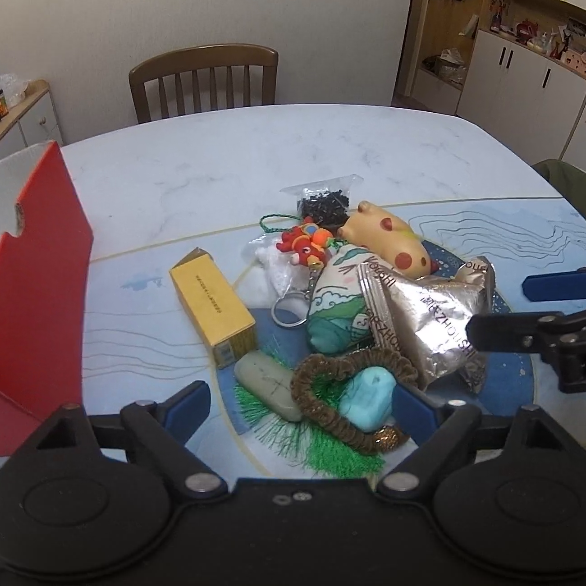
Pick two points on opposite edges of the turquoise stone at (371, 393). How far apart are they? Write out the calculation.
Physical span: about 3.7 cm
Opposite edges: (354, 426), (385, 368)
Apparent span = sqrt((385 - 354)^2 + (426 - 368)^2) = 66 px
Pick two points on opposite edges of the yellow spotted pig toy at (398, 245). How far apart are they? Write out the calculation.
Physical span: about 7.1 cm
Opposite edges: (349, 216), (432, 265)
Apparent span = sqrt((432 - 349)^2 + (265 - 216)^2) = 96 px
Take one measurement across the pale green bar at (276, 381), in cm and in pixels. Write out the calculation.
Physical span: about 2.5 cm
Opposite edges: (261, 400), (288, 368)
Apparent span = sqrt((288 - 261)^2 + (400 - 368)^2) = 42 px
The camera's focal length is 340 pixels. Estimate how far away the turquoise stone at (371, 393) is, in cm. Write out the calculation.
Distance = focal length * physical span / apparent span = 340 * 3.7 / 66 = 19.1 cm
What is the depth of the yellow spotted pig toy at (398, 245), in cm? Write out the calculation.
Distance = focal length * physical span / apparent span = 340 * 7.1 / 96 = 25.1 cm
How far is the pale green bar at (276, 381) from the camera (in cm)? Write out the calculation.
Distance = focal length * physical span / apparent span = 340 * 2.5 / 42 = 20.2 cm
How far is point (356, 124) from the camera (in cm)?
44.8
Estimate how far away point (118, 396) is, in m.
0.189
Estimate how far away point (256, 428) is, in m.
0.187
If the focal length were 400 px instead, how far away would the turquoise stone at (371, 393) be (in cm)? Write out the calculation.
Distance = focal length * physical span / apparent span = 400 * 3.7 / 66 = 22.4 cm
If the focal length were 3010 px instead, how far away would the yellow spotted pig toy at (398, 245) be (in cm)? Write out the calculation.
Distance = focal length * physical span / apparent span = 3010 * 7.1 / 96 = 222.6 cm
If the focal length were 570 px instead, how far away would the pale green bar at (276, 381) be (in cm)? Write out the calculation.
Distance = focal length * physical span / apparent span = 570 * 2.5 / 42 = 33.9 cm
